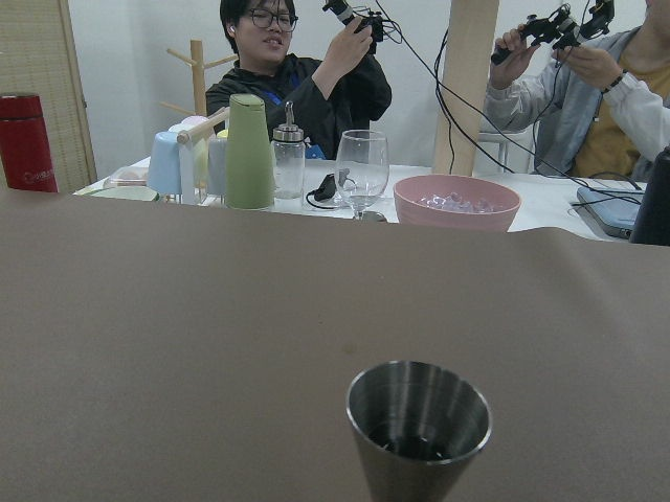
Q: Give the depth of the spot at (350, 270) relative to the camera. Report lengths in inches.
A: around 19.6 inches
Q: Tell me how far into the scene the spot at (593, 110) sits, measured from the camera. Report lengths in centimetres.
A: around 135.2 centimetres
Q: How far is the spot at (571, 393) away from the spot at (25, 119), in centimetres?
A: around 73.5 centimetres
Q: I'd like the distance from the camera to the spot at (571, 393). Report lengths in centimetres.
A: around 34.1 centimetres
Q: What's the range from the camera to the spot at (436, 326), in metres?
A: around 0.410 metres
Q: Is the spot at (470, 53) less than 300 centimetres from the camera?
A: yes
